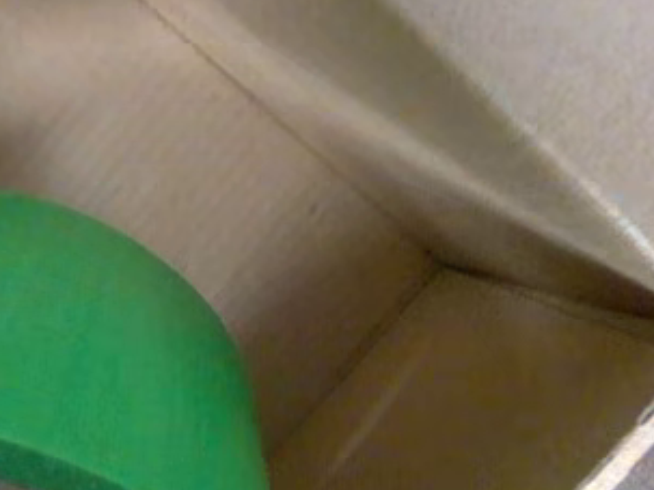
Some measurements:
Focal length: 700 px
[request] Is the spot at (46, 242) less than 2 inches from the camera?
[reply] no
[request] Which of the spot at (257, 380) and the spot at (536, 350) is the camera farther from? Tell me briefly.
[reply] The spot at (257, 380), it's more distant.
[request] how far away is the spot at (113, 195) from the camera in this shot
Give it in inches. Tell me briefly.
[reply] 6.9 inches or so.
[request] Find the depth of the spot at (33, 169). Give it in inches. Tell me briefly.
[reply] Approximately 6.7 inches.
